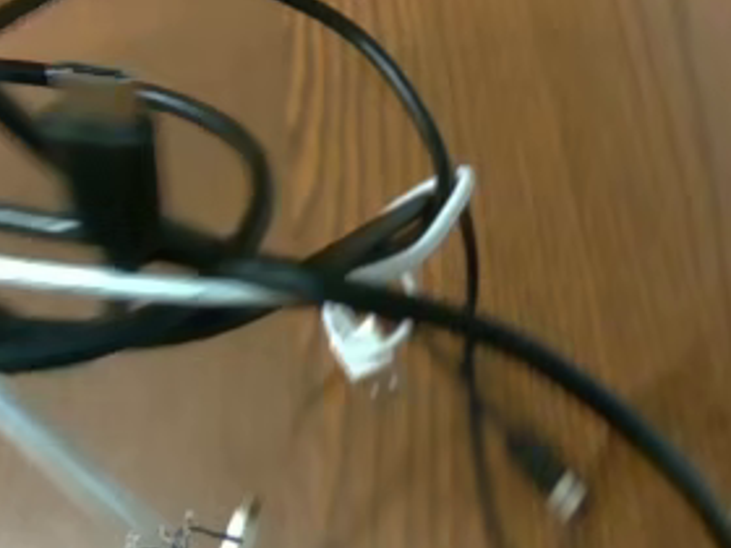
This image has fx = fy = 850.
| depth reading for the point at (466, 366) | 38.4 centimetres |
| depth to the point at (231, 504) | 36.3 centimetres |
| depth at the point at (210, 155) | 46.6 centimetres |
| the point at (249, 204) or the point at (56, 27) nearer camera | the point at (249, 204) |
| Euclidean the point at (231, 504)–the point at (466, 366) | 12.0 centimetres |
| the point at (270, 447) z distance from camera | 37.5 centimetres |
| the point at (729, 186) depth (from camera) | 42.2 centimetres |
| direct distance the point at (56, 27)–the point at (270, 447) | 30.7 centimetres |
